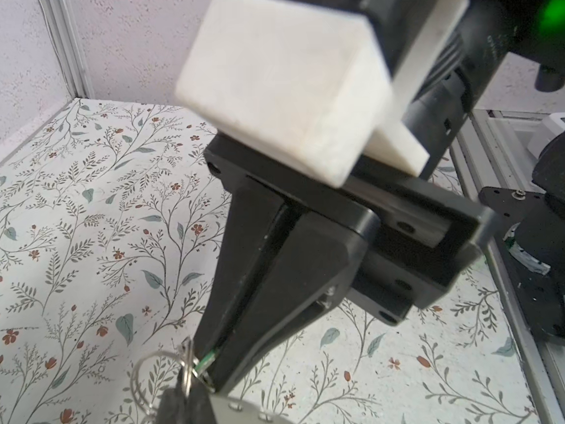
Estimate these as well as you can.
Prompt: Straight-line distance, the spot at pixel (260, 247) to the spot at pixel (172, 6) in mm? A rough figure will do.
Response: 637 millimetres

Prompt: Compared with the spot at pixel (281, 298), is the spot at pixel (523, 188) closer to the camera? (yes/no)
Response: no

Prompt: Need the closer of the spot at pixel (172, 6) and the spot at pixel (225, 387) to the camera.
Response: the spot at pixel (225, 387)

